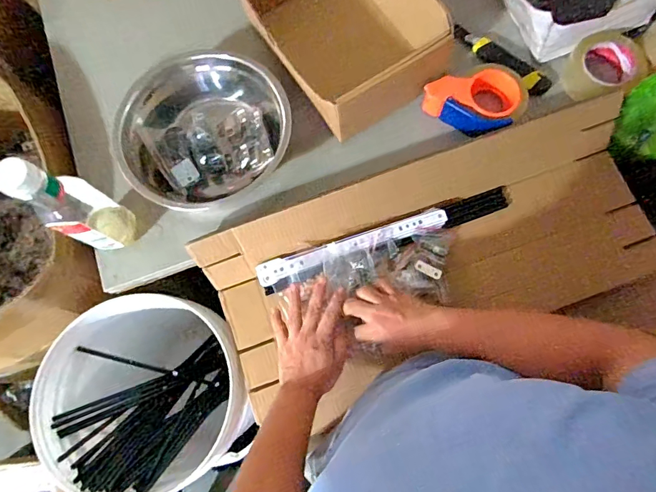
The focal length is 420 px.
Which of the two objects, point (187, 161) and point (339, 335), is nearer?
point (339, 335)

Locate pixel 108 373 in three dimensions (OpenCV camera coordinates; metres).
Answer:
(-0.380, 0.220, 0.759)

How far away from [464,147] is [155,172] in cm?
48.9

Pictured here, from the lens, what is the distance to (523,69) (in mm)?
694

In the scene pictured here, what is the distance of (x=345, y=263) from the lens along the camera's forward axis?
2.059 ft

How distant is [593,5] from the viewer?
0.568m

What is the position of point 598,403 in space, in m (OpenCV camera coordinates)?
(0.183, 0.107, 0.277)

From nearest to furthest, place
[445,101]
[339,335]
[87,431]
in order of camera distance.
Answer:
[339,335]
[445,101]
[87,431]

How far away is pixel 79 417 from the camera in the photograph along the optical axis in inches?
27.83

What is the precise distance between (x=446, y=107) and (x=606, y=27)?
0.303 meters

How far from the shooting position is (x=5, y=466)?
88.4cm

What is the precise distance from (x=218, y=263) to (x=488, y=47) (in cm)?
56.2

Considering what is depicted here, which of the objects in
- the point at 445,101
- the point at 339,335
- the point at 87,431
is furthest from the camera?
the point at 87,431

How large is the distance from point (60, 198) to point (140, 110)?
190 mm

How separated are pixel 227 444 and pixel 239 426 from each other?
3.0 cm

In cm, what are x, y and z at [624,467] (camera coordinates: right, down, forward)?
(16.3, 12.2, 22.4)

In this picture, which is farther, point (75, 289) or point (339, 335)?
point (75, 289)

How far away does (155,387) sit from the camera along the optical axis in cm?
79.9

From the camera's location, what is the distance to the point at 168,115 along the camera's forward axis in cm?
66.9

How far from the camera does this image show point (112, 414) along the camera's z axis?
0.746m

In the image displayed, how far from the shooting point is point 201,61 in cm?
62.4

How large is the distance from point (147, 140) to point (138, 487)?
521 mm

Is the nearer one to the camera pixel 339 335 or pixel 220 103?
pixel 339 335
